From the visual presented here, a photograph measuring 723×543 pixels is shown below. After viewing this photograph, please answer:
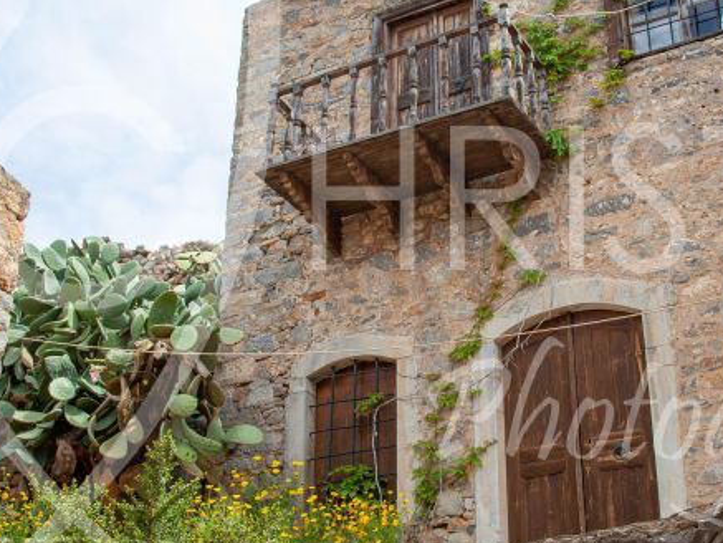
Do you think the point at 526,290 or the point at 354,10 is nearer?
the point at 526,290

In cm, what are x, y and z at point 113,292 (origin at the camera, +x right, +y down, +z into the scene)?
(-196, 16, 985)

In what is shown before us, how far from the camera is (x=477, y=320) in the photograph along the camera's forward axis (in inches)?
358

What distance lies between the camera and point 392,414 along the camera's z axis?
30.3 ft

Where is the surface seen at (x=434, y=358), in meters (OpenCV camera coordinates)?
(0.54, 0.64, 9.16)

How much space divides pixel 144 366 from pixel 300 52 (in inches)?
138

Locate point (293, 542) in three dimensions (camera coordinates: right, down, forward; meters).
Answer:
(-0.39, 1.57, 7.26)

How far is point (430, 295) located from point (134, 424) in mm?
2386

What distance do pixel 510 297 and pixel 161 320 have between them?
2.64 m

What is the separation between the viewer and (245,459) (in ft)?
31.7

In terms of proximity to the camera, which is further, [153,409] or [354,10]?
[354,10]

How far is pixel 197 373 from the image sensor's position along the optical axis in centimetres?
960

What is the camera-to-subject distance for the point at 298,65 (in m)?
11.3

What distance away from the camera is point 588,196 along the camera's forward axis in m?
9.08

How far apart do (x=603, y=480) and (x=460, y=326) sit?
1.63m

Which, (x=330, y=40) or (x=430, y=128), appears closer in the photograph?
(x=430, y=128)

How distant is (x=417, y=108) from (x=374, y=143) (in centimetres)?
50

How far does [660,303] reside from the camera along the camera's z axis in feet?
27.4

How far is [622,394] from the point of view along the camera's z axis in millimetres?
8312

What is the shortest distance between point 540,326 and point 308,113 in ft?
10.1

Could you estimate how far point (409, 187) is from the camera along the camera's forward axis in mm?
9641
